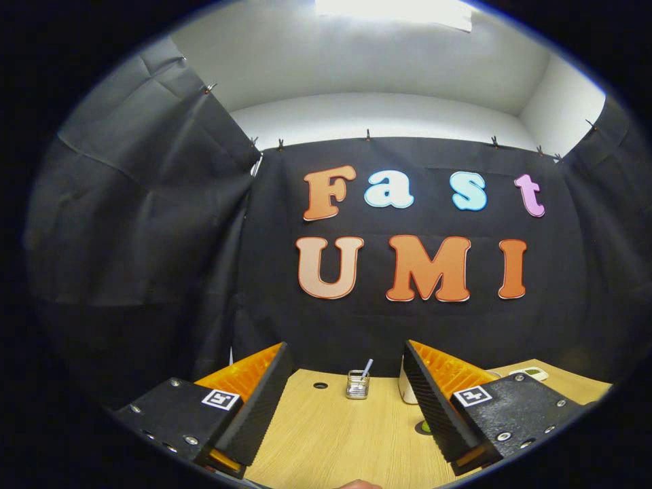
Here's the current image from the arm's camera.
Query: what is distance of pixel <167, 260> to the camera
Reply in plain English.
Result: 62.8 centimeters from the camera.
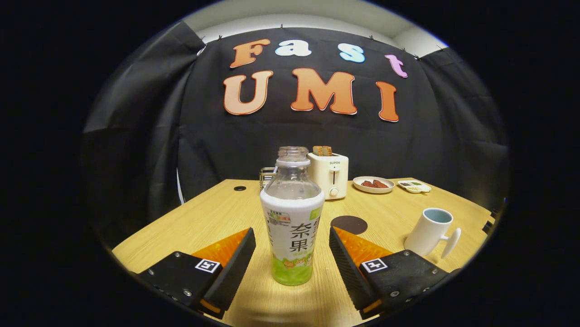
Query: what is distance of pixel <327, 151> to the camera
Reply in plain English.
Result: 47.5 centimeters from the camera.
